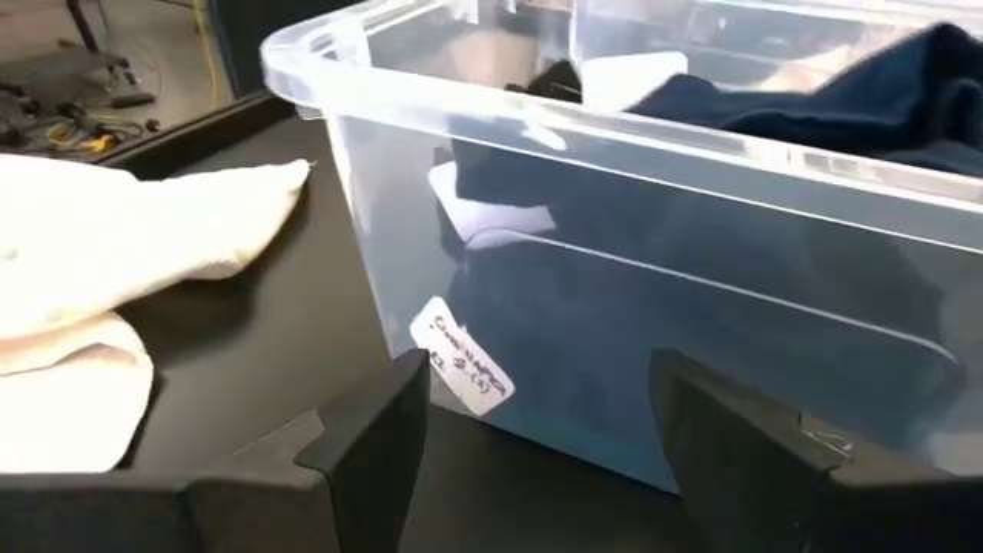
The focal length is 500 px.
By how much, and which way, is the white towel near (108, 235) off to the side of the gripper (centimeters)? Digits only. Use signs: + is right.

-22.3

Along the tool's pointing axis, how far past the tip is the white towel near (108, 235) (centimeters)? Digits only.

16.4

